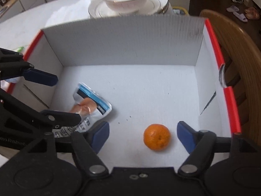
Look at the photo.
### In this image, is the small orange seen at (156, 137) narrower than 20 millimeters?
nope

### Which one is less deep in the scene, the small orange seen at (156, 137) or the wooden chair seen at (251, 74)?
small orange

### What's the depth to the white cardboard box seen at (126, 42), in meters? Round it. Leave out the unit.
0.25

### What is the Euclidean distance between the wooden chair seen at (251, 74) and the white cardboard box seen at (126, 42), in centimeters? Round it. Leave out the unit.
26

